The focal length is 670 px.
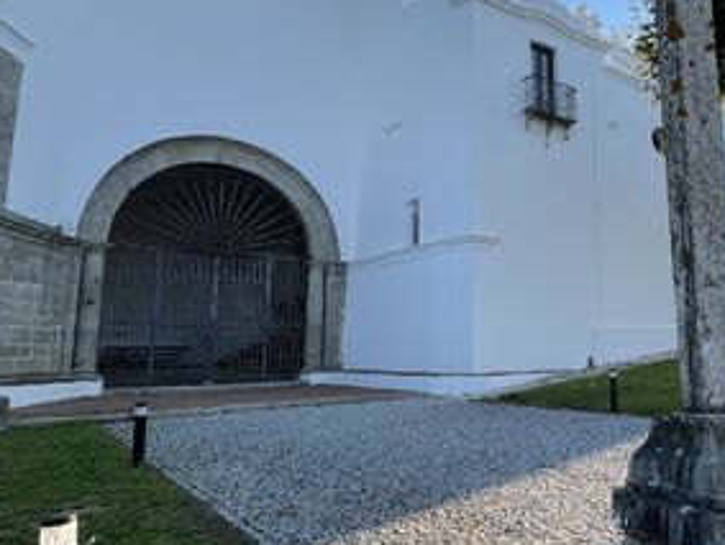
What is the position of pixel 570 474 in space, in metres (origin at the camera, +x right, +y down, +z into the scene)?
(1.96, 1.87, 6.03)

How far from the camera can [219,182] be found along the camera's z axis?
16.2 m

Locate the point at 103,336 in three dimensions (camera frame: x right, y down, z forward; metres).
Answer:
(-4.81, 1.19, 15.20)

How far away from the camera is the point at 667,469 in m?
2.32

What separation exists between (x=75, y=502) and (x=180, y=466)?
4.85 ft

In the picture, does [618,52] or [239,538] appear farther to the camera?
[618,52]

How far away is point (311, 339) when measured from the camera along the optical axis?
53.5ft

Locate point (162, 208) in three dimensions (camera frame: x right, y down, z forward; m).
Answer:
(-3.95, -1.45, 15.77)

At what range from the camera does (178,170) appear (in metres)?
15.9

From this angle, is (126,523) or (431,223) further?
(431,223)

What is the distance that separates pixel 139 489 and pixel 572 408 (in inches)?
242

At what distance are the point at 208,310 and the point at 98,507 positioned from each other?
10.1 metres

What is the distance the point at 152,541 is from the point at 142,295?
10.9 meters

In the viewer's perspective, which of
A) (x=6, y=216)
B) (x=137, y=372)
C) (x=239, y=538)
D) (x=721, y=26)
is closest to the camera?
(x=239, y=538)

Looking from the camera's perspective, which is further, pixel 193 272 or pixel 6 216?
pixel 193 272

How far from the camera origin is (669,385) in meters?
10.6

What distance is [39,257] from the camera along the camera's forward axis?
13.8 metres

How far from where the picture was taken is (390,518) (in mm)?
5209

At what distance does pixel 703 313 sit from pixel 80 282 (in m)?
13.6

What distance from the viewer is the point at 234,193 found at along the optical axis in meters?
16.3

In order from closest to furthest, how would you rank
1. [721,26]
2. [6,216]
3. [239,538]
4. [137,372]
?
1. [239,538]
2. [721,26]
3. [6,216]
4. [137,372]

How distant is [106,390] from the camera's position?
15.1 meters

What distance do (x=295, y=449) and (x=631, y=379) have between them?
6680mm
